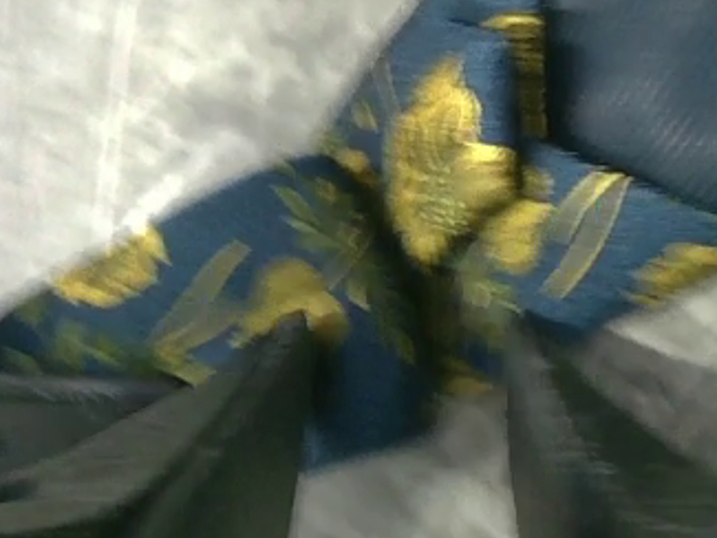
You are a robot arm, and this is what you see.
Question: what depth is the surface at (184,402) at
Answer in centimeters.
Answer: The surface at (184,402) sits about 10.6 cm away.

Question: In terms of distance to the camera, which is greater: the surface at (629,146) or the surface at (259,5)?
Answer: That would be the surface at (259,5).

Question: Could you work out the distance between the surface at (184,402) and the surface at (614,230) in centimeters?
Answer: roughly 6.3 cm

Question: What is the depth value of the surface at (614,230) in centimeters?
Answer: About 12.2 cm from the camera.

Question: Is the surface at (5,84) farther from the camera than the surface at (528,201), or is it the other way around?
Answer: That would be the surface at (5,84).

Question: How far is the surface at (629,146) to the surface at (5,84) in centimeters?
Answer: ~35.1 cm

Question: What's the depth of the surface at (433,173) in this frame in centimeters?
Answer: 14.2 cm from the camera.

